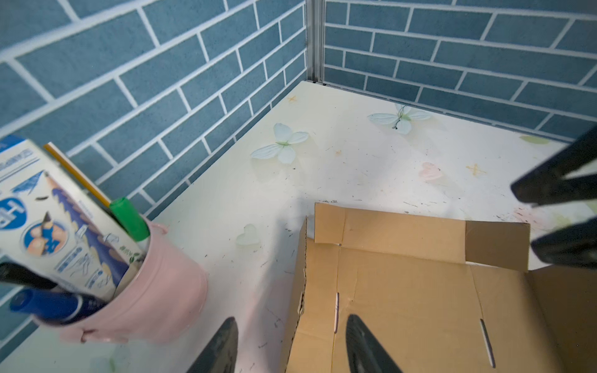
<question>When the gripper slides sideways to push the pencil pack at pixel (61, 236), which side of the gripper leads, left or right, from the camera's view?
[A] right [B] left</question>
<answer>B</answer>
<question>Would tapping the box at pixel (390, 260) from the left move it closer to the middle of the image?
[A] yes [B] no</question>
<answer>B</answer>
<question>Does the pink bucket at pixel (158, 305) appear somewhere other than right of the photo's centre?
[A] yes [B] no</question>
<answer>A</answer>
